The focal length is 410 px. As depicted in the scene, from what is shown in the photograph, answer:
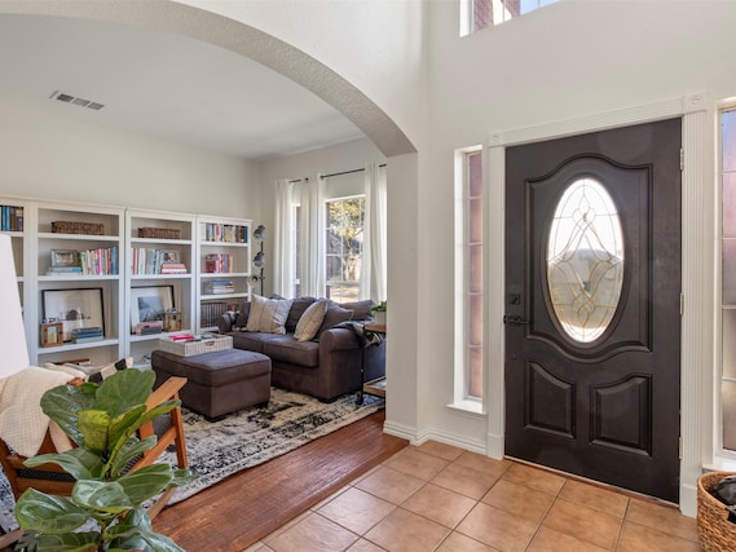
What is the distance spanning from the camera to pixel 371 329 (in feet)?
11.9

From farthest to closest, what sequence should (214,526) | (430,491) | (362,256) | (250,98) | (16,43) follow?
(362,256) → (250,98) → (16,43) → (430,491) → (214,526)

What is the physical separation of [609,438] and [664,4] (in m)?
2.41

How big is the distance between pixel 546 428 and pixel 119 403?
2.42 m

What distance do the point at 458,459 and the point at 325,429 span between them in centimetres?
102

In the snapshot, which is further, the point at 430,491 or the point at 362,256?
the point at 362,256

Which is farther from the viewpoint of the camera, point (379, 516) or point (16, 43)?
point (16, 43)

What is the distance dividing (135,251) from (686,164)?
5113 mm

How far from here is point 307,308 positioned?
15.5 ft

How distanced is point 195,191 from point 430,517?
5.00m

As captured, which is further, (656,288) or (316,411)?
(316,411)

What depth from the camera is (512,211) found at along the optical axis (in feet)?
8.83

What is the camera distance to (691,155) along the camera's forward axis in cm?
215

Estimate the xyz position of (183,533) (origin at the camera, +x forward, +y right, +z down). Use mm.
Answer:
(1928, -884, 1229)

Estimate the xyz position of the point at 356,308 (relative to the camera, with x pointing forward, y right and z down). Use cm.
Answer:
(453, -13, 36)

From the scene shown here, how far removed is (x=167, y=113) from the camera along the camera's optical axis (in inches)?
169

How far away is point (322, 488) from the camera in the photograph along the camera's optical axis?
7.73 feet

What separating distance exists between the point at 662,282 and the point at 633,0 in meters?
1.57

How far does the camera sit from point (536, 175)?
261 centimetres

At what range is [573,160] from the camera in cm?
249

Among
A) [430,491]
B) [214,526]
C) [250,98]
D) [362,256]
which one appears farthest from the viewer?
[362,256]

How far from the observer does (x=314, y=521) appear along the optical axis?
6.73 feet

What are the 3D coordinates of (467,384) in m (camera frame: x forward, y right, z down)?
(3.05, 0.74, 0.81)
